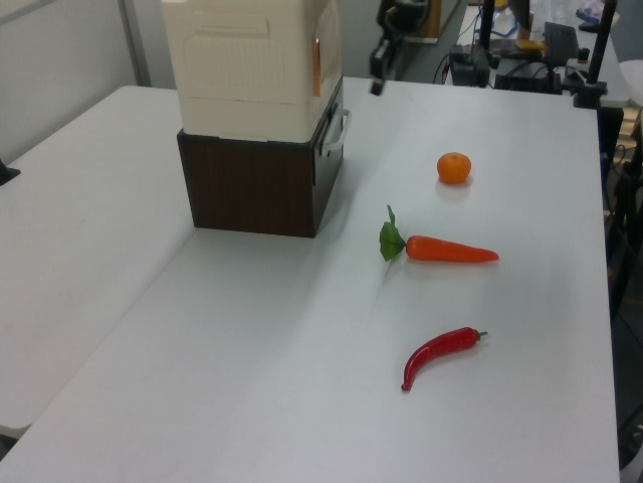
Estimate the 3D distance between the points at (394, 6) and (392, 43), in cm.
6.1
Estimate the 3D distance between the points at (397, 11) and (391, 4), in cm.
1.5
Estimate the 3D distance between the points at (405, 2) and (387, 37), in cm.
6.4
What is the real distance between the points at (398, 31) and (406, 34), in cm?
1.6
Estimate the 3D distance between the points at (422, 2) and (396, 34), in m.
0.07
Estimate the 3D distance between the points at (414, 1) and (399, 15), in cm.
3.4
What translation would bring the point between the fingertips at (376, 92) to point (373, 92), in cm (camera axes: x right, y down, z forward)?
-0.6, 0.1, -0.6
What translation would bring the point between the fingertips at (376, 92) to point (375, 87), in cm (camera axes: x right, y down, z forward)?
-0.3, -0.5, -1.8
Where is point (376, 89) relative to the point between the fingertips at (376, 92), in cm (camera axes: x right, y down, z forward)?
-0.2, -0.1, -1.9
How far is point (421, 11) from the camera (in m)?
1.03
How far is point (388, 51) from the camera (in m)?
1.06
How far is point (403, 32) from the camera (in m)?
1.04
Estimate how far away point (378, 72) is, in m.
1.09
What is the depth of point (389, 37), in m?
1.04
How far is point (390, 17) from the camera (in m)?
1.03
